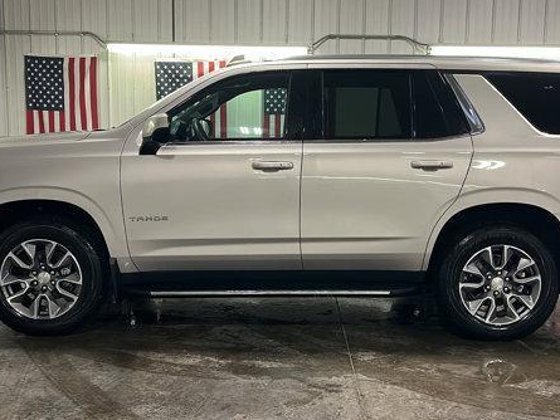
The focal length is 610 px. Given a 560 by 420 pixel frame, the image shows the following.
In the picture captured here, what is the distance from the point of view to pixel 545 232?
13.9 feet

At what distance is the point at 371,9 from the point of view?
8588mm

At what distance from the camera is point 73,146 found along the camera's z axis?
4.10 metres

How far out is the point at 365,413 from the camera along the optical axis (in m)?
3.17

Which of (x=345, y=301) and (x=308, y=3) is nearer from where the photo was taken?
(x=345, y=301)

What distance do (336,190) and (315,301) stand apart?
65.8 inches

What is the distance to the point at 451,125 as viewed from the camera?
4.09 meters

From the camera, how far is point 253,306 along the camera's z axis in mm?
5193

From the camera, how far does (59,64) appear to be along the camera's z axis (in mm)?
8569

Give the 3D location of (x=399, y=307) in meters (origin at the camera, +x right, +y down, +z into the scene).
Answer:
(1.01, 0.83, 5.15)

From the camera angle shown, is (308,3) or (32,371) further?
(308,3)

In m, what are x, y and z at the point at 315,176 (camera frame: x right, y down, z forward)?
(0.23, -0.22, 3.99)

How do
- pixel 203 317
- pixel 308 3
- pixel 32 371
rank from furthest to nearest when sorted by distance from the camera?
pixel 308 3 → pixel 203 317 → pixel 32 371

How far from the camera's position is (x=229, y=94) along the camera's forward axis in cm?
425

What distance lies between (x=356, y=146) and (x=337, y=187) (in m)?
0.31

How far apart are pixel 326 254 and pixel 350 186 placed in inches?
19.1

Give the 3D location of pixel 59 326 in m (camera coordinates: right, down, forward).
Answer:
(-1.52, 0.81, 4.23)

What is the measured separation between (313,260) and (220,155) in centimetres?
94

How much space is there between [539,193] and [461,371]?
128 cm

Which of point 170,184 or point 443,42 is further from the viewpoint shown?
point 443,42

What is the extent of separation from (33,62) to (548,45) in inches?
281

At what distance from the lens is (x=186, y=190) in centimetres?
400

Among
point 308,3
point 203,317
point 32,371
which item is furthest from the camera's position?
point 308,3
